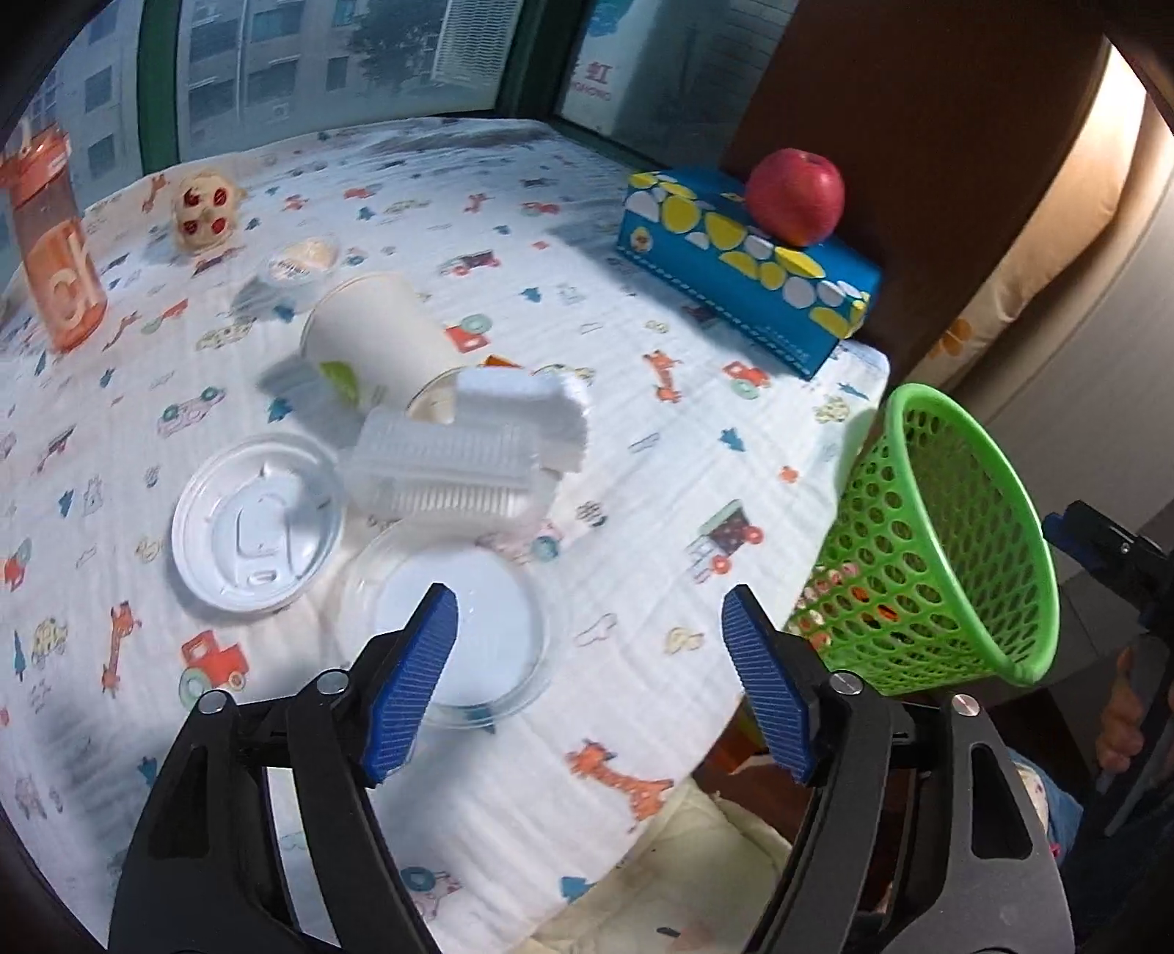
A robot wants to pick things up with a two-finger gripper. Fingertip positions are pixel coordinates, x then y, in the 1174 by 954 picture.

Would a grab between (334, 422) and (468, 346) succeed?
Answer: Yes

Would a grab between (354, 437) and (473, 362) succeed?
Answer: Yes

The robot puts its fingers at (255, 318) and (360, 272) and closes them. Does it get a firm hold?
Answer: Yes

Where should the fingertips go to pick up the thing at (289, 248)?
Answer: [[252, 296], [355, 265]]

